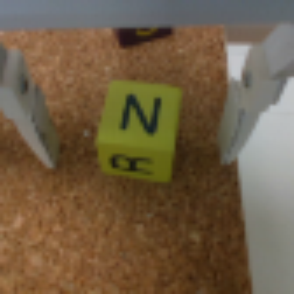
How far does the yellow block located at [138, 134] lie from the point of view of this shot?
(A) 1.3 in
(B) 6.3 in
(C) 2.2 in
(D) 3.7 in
B

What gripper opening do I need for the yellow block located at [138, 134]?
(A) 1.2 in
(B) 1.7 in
A

